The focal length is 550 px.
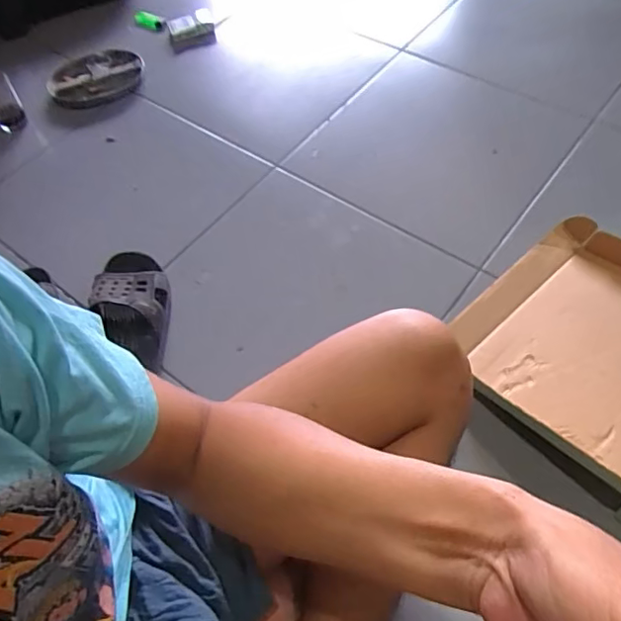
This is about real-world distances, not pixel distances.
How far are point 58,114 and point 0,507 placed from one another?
101.2cm

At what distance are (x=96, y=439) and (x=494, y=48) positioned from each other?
1.22 m

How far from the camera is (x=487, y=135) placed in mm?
1007

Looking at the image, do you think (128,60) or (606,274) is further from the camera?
(128,60)

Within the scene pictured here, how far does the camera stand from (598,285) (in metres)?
0.77

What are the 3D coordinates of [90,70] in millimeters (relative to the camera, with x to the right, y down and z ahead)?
(-445, -485, 1120)

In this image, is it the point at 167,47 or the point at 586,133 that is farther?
the point at 167,47

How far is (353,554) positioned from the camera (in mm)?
298

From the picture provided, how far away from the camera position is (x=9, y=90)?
3.429ft

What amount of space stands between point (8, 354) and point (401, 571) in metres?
0.22

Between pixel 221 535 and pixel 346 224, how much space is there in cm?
52.3

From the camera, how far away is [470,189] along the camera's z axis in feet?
3.30

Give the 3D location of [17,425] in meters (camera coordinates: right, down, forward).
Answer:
(-0.142, 0.056, 0.268)

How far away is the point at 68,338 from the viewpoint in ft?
1.00

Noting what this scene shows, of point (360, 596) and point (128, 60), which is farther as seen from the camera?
point (128, 60)

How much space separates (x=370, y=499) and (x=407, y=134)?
0.85 meters

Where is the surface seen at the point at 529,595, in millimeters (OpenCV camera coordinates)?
(85, 111, 215)

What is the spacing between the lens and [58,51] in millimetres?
1205

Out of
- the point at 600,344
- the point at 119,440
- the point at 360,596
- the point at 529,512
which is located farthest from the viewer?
the point at 600,344

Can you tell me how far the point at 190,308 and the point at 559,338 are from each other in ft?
1.74

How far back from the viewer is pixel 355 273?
0.85m

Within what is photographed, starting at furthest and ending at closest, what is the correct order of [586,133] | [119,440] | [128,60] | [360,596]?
1. [128,60]
2. [586,133]
3. [360,596]
4. [119,440]

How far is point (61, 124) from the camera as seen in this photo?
1.08 meters
